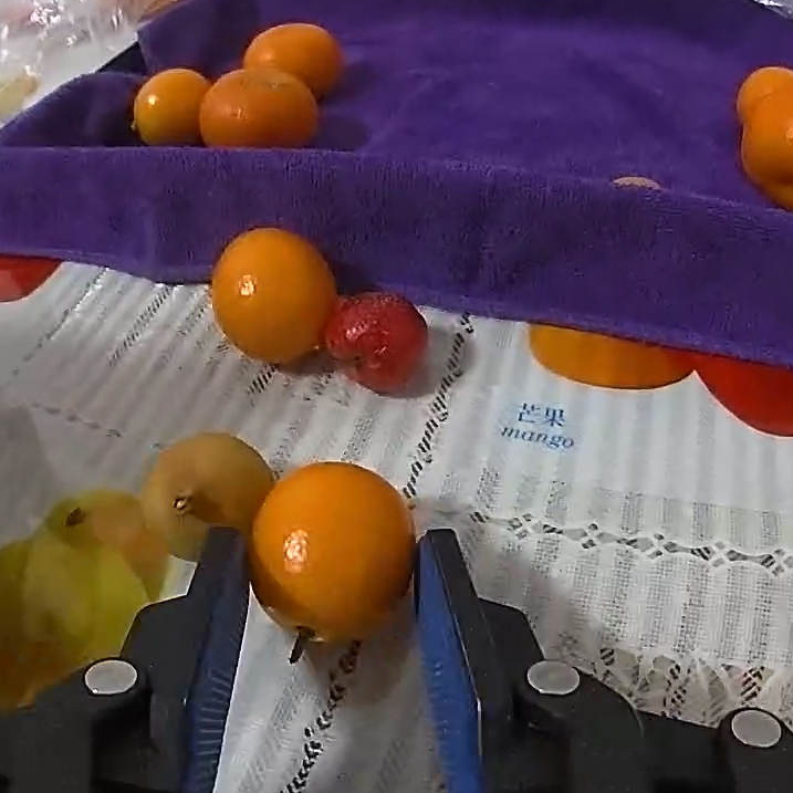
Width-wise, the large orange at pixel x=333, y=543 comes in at 28 millimeters.
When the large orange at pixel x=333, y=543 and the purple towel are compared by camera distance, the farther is the purple towel.
